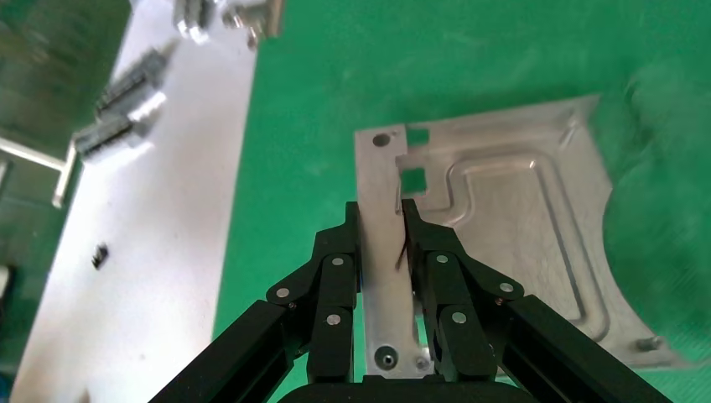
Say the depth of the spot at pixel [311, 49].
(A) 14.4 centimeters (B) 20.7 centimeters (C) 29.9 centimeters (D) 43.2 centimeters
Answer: (C) 29.9 centimeters
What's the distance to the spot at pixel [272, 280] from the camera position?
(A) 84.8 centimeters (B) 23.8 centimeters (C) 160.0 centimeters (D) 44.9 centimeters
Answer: (B) 23.8 centimeters
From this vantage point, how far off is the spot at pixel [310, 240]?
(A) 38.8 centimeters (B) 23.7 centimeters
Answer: (B) 23.7 centimeters
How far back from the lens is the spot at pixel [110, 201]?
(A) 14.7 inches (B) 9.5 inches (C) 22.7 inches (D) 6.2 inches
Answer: (C) 22.7 inches
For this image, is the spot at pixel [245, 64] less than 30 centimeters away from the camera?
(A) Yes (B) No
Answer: (B) No
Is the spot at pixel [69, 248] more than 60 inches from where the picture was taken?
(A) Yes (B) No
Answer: (B) No
